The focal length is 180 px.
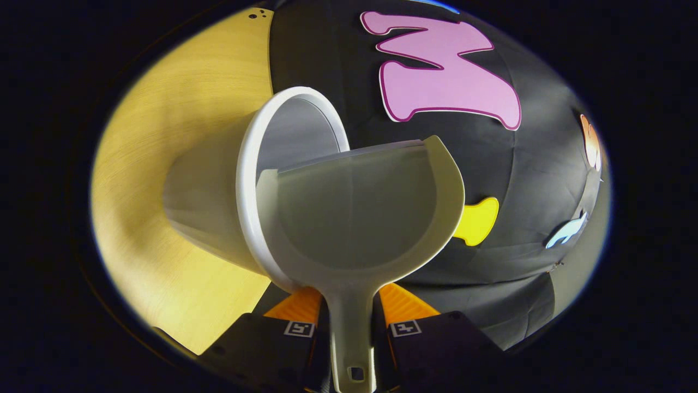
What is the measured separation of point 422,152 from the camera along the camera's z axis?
0.161 meters

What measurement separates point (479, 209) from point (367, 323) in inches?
15.51

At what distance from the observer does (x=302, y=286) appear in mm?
114

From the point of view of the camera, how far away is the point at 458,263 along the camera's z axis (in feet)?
1.449

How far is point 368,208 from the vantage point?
0.517 ft

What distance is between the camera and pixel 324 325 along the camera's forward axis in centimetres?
6.9

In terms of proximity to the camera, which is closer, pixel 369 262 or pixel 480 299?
pixel 369 262

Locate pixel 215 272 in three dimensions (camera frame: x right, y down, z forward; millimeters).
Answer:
(-201, 121, 182)

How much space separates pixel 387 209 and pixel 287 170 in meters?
0.120

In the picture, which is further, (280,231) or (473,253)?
(473,253)

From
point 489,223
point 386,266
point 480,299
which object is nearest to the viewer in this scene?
point 386,266

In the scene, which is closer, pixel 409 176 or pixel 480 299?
pixel 409 176

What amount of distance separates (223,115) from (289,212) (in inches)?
8.71

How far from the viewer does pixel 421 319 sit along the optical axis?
0.207 feet

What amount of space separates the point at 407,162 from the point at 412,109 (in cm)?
22.2

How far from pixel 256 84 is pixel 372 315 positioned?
1.417 ft

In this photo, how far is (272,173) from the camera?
183mm

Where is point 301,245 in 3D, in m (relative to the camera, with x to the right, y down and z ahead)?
(-0.047, 0.048, 0.158)

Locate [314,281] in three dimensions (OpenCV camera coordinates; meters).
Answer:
(-0.027, 0.069, 0.116)

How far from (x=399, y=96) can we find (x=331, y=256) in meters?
0.347

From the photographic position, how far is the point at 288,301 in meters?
0.092

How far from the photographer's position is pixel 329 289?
108 mm

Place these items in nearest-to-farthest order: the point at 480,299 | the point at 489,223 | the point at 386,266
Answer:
the point at 386,266 < the point at 489,223 < the point at 480,299
